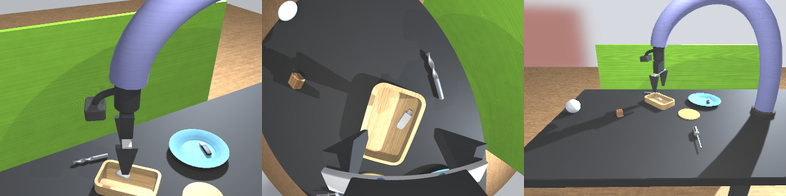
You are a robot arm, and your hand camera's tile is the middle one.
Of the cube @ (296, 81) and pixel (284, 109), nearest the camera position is the cube @ (296, 81).
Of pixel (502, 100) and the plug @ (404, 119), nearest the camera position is the plug @ (404, 119).
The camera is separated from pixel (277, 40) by 16.3 cm.
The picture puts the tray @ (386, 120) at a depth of 19.5 cm.
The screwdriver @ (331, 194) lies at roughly 19.8 cm from the camera.
